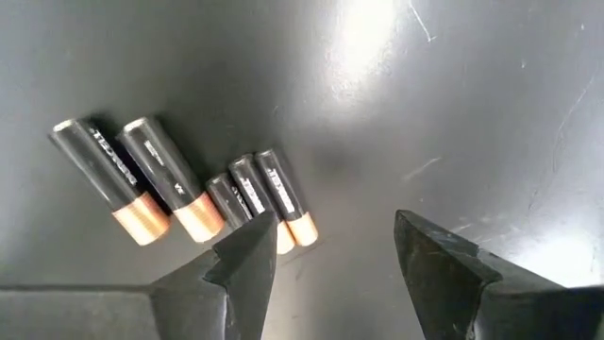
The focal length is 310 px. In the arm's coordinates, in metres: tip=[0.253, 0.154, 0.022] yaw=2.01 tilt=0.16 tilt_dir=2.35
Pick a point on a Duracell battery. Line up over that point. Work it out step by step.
Duracell battery: at (76, 136)
Going straight down, the gripper lands at: (320, 194)
Offset right in the picture ≈ -0.086 m
Offset up in the picture ≈ 0.031 m
Picture right, in the arm's axes = (cos(yaw), sin(yaw)) = (cos(2.01), sin(2.01)) = (-0.425, 0.905)
Picture up, in the arm's axes = (-sin(yaw), cos(yaw)) = (-0.905, -0.425)
Move = offset right × picture right + offset up × picture up = -0.086 × (-0.425, 0.905) + 0.031 × (-0.905, -0.425) = (0.008, -0.091) m
Goal = tip + move = (0.253, 0.154) + (0.008, -0.091) = (0.261, 0.063) m
Distance to move = √(0.008² + (-0.091)²) = 0.091 m
Lined up before the move (within 0.02 m)? 0.091 ≥ 0.02, so no
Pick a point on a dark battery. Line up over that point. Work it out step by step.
Dark battery: at (274, 168)
Going straight down, the gripper lands at: (320, 194)
Offset right in the picture ≈ -0.021 m
Offset up in the picture ≈ 0.015 m
Picture right, in the arm's axes = (cos(yaw), sin(yaw)) = (cos(2.01), sin(2.01)) = (-0.425, 0.905)
Picture up, in the arm's axes = (-sin(yaw), cos(yaw)) = (-0.905, -0.425)
Move = offset right × picture right + offset up × picture up = -0.021 × (-0.425, 0.905) + 0.015 × (-0.905, -0.425) = (-0.005, -0.025) m
Goal = tip + move = (0.253, 0.154) + (-0.005, -0.025) = (0.248, 0.129) m
Distance to move = √((-0.005)² + (-0.025)²) = 0.025 m
Lined up before the move (within 0.02 m)? 0.025 ≥ 0.02, so no
